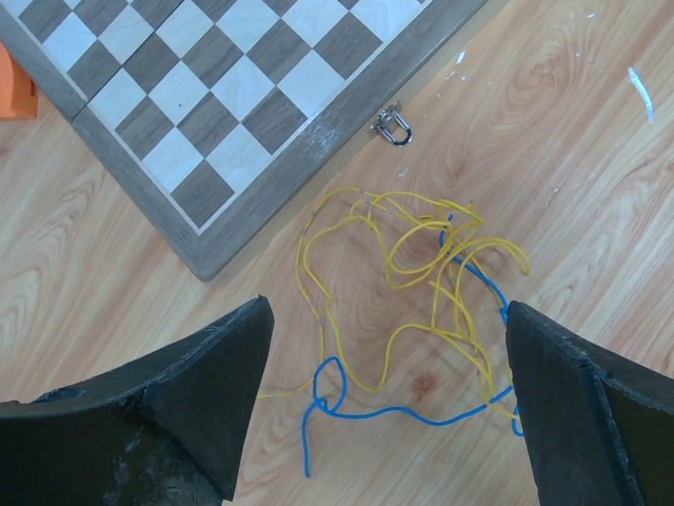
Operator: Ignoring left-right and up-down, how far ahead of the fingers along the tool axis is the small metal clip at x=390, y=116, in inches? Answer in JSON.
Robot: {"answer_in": 6}
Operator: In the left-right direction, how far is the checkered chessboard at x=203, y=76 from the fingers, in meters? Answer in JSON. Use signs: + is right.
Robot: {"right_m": -0.11}
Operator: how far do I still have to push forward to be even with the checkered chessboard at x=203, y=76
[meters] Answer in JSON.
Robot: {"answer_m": 0.18}
